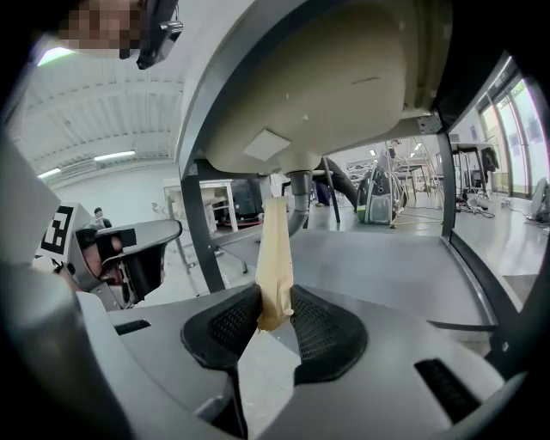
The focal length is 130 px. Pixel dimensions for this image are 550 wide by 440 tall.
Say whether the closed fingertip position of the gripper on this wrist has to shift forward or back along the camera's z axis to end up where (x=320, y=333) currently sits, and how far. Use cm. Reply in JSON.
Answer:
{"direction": "back", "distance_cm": 4.4}

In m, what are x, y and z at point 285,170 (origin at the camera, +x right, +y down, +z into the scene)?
(0.021, -0.109, 0.265)

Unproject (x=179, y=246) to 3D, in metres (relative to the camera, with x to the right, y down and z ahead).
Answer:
(-0.608, 0.153, 0.702)

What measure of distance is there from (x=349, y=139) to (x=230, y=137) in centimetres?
21.8

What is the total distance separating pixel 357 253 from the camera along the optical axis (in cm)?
23.3

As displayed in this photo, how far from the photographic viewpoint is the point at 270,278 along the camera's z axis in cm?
10.6

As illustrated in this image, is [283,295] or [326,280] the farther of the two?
[326,280]

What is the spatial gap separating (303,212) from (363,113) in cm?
20.8

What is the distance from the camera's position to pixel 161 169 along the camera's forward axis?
10.557 ft

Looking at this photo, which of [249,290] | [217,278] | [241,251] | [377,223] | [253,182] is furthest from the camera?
[253,182]

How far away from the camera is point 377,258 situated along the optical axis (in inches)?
7.73

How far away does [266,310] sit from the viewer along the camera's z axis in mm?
99

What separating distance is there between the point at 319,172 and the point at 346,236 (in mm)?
717

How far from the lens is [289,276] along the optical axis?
0.356 ft

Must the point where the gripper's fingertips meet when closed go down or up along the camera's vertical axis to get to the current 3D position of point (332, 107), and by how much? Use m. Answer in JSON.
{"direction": "up", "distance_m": 0.192}

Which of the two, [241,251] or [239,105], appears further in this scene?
[241,251]

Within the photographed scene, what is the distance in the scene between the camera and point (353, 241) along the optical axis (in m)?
0.292

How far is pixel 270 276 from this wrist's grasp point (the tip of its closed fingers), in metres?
0.007

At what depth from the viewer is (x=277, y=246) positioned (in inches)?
4.82

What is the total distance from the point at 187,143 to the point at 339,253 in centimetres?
38.1

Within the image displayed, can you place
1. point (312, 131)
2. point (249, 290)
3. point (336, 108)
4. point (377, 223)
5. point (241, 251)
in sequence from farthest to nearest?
point (377, 223)
point (241, 251)
point (312, 131)
point (336, 108)
point (249, 290)

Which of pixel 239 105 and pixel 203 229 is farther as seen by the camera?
pixel 203 229

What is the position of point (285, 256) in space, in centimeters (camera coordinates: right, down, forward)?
(0.9, 3.2, 11.8)

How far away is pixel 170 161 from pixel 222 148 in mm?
4920

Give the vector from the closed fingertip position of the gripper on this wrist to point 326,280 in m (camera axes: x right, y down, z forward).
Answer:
(0.082, 0.033, 0.068)

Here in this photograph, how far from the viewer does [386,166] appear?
679 mm

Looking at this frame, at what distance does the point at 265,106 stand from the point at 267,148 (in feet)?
0.269
